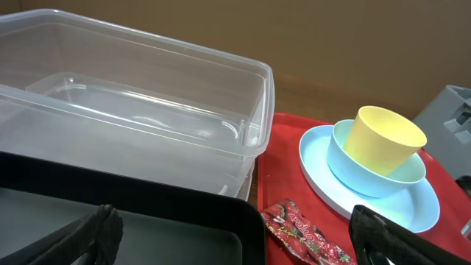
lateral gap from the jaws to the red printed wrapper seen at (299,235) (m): 0.06 right
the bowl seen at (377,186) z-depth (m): 0.28
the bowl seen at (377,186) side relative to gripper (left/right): right
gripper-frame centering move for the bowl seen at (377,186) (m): 0.17 right; 0.11 down
